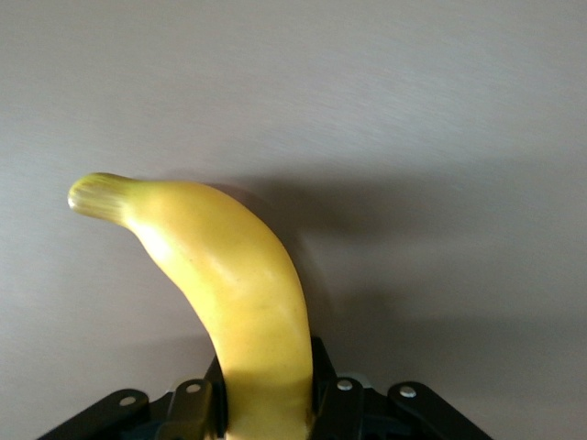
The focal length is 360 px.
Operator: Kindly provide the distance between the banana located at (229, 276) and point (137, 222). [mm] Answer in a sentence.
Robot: The estimated distance from point (137, 222) to the banana located at (229, 276) is 36 mm.
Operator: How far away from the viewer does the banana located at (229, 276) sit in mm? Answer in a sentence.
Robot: The banana located at (229, 276) lies at roughly 111 mm from the camera.
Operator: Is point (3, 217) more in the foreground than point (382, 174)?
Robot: No.
